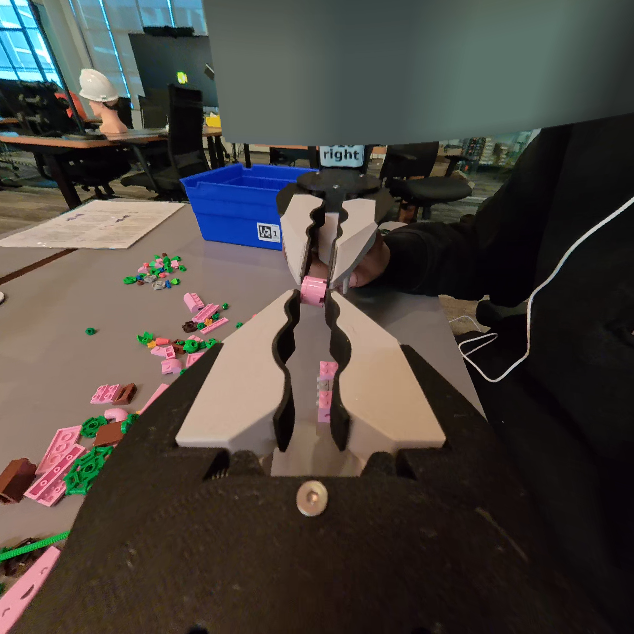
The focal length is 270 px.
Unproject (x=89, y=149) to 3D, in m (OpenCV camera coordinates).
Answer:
(-1.685, -1.242, 1.971)

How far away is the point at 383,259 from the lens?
296 mm

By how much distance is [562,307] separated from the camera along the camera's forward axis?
0.656ft

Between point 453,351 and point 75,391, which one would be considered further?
point 453,351

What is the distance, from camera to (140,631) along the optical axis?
0.036 metres

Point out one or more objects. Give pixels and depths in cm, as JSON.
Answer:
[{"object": "grey table", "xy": [240, 274], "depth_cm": 40.0}, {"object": "blue bin", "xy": [236, 212], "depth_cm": 44.0}, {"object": "printed sheet", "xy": [96, 223], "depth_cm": 53.9}, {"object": "pink round brick", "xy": [313, 291], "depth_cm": 14.2}]

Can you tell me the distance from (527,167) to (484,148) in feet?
19.199

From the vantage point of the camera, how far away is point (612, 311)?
0.548 ft

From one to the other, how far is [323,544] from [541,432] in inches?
8.85

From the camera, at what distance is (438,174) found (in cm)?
251.5

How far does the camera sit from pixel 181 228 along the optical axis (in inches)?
21.15

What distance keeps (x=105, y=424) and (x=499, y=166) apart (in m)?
5.971

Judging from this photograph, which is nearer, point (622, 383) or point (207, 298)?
point (622, 383)

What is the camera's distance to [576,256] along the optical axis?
196 millimetres

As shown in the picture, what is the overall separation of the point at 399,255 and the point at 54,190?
4.727m

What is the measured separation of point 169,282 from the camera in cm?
36.5

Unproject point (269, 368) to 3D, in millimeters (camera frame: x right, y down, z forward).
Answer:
(-15, 16, 84)

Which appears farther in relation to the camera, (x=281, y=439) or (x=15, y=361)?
(x=15, y=361)
